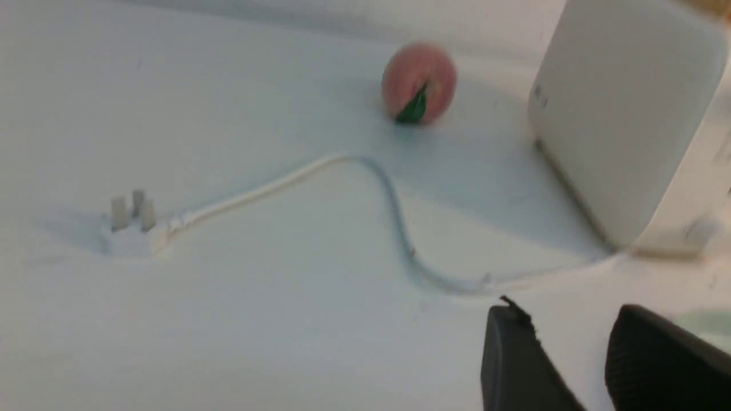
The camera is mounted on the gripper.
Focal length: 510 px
<question>Depth to the spot at <48, 262>, please. In millimetres, please.</question>
<answer>approximately 279 mm</answer>
<question>how far is the spot at <523, 71> from the spot at <48, 262> in real life
In millimetres, please.</question>
<answer>approximately 700 mm</answer>
<question>Please give distance of the spot at <5, 381> from the spot at <308, 36>. In millimetres, please.</question>
<answer>approximately 579 mm</answer>
<question>How far off is the spot at <5, 381> from whoever took this picture (millimetres)?</question>
<answer>approximately 220 mm</answer>
